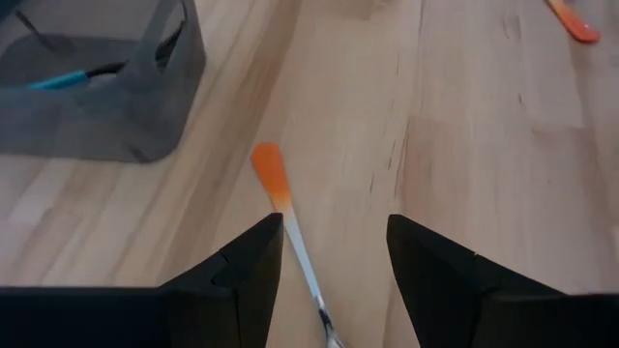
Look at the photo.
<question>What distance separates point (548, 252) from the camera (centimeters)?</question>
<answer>about 19.6cm</answer>
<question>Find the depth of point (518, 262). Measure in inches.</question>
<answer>about 7.6in</answer>
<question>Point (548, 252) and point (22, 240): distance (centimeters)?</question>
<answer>about 33.7cm</answer>
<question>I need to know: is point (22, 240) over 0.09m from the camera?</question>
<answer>yep</answer>
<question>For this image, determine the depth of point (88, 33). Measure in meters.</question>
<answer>about 0.273m</answer>
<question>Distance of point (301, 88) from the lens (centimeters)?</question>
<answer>about 25.7cm</answer>
